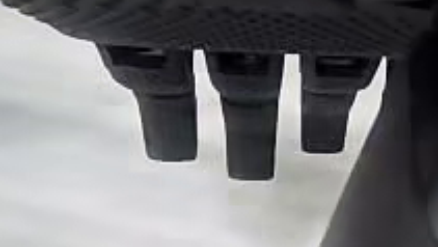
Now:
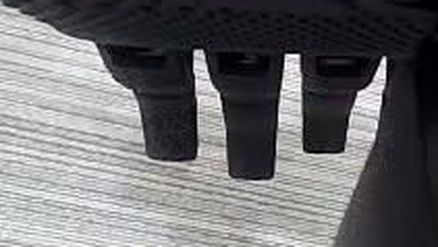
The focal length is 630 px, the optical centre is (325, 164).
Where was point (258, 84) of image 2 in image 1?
on the gripper
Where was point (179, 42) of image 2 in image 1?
on the gripper
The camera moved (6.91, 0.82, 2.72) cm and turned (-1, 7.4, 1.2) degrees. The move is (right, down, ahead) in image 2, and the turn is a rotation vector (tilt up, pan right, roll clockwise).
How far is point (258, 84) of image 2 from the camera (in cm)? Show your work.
Same point in image 1: it moves with the camera, so can't triangulate
Depth ~ 13.3 cm
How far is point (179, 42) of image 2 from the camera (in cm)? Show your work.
Same point in image 1: it moves with the camera, so can't triangulate
Depth ~ 8.2 cm
